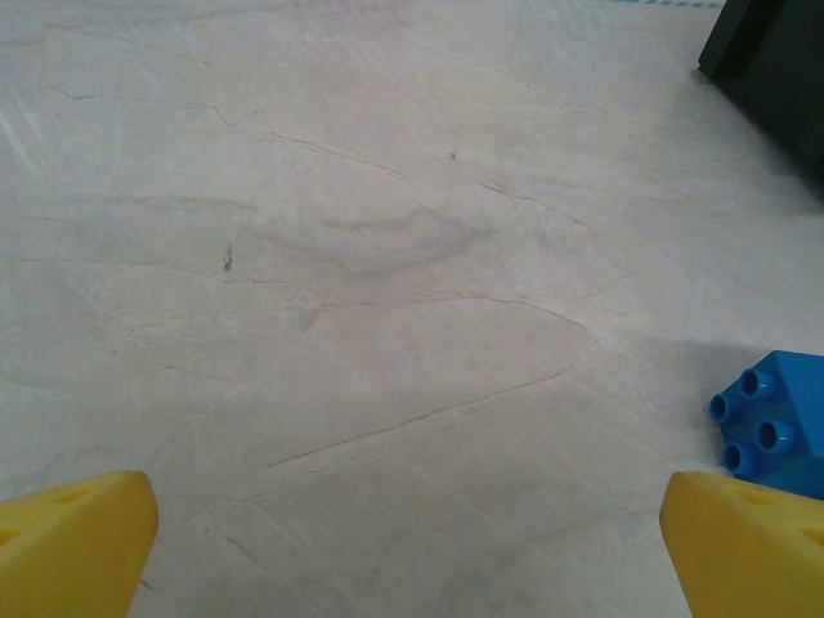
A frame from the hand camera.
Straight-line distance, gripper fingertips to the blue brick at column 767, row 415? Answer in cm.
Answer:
11.3 cm
